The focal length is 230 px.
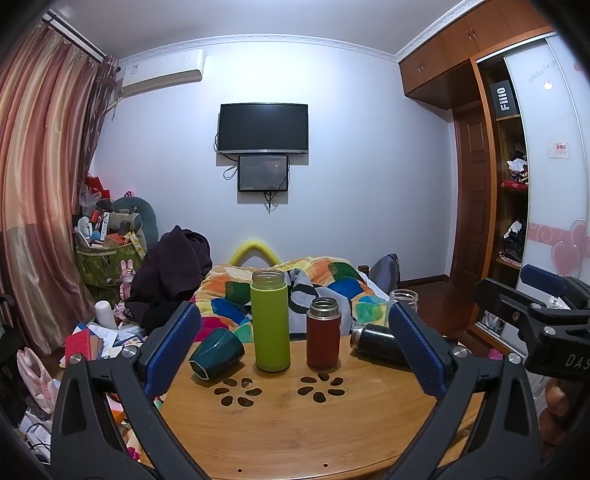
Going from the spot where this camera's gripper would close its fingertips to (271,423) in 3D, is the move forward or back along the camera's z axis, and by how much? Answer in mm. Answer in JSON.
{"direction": "forward", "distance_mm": 102}

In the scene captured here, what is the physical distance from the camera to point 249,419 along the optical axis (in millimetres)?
238

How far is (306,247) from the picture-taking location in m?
1.981

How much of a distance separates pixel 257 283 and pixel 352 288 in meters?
0.682

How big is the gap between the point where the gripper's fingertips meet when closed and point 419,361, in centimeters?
7.8

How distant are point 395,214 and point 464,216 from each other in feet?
2.898

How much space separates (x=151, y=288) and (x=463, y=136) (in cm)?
300.2

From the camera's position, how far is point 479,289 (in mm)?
104

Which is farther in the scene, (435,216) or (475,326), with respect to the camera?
(435,216)

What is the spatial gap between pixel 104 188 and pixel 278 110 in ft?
5.916

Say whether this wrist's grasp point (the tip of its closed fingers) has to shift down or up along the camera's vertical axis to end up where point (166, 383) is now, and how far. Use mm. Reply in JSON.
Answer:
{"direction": "down", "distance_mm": 26}

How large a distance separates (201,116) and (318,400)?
205.9cm

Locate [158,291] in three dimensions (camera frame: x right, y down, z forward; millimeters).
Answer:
(-634, 245, 887)

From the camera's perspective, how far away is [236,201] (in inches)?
71.72

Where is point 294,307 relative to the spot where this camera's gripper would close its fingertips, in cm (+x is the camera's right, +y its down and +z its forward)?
(-0.2, 17.1, 53.4)

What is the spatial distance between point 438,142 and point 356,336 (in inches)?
99.31

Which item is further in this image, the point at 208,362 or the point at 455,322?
the point at 455,322

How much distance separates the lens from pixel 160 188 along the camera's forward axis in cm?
169.0

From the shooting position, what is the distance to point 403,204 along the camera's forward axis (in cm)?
204.6

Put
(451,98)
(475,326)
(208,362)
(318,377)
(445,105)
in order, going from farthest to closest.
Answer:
(445,105) > (451,98) > (475,326) > (318,377) > (208,362)

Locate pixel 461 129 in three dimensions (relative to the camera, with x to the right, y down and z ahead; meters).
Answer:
(1.847, -1.217, 1.807)

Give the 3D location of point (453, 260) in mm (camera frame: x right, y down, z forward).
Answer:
(1831, 250, 2171)

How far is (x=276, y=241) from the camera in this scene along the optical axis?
1.932 meters

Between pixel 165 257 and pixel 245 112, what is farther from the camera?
pixel 245 112

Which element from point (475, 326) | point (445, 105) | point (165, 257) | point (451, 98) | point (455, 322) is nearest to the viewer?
point (165, 257)

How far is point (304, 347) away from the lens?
43.9 cm

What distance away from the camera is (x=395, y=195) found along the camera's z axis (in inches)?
79.35
